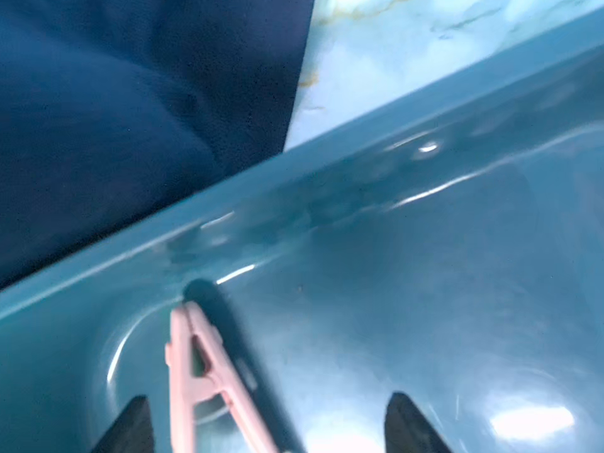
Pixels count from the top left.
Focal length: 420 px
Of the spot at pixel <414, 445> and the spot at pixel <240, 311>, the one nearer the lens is the spot at pixel <414, 445>.
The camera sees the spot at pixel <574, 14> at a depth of 13.3 cm.
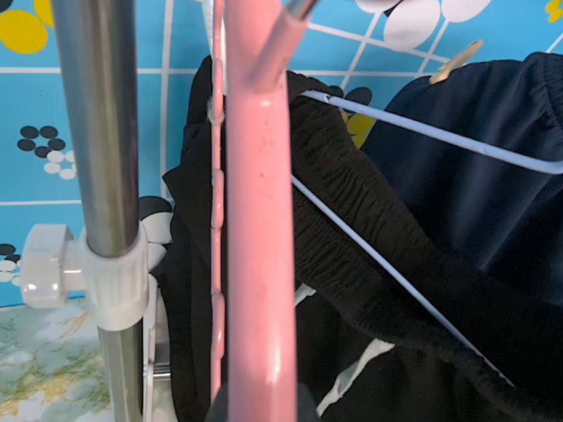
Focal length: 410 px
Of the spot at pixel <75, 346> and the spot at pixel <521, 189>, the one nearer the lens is the spot at pixel <521, 189>.
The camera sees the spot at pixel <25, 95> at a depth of 31.3 cm.
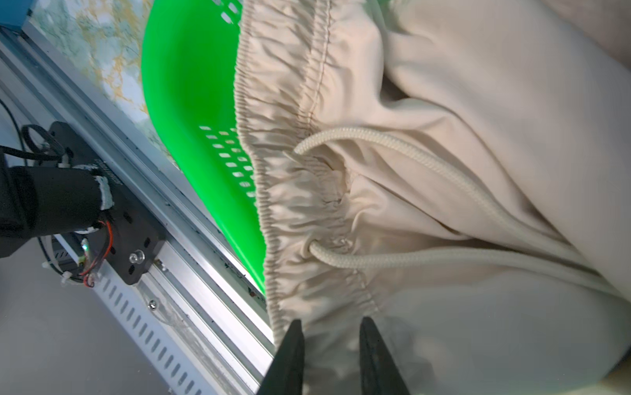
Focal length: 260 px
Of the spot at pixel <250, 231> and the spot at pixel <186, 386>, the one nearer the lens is the spot at pixel <250, 231>.
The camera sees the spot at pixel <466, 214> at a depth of 12.6 cm.
